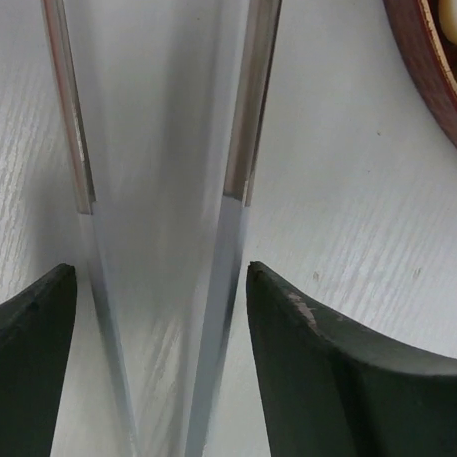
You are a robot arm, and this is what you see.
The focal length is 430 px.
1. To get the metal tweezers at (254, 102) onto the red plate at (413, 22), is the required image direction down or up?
Up.
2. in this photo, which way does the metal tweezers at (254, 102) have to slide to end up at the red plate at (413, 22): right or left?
Right.
